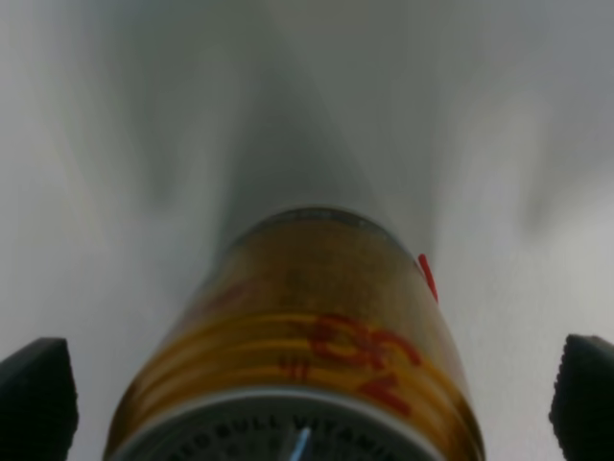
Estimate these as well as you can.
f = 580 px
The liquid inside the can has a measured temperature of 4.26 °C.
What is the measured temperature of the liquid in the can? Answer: 4.26 °C
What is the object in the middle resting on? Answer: The gold-coloured can is on a pale grey surface.
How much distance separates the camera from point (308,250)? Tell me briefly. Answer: 4.3 inches, roughly.
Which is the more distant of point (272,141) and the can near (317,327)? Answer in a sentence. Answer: It's point (272,141).
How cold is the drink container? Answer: Can't tell from the photo.
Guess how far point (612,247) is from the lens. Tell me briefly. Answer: 6.0 inches or so.
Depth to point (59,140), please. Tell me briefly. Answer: Somewhere near 6.2 inches.
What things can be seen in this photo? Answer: A gold and red drink can, a pale grey surface, and two black gripper tips at the edges.
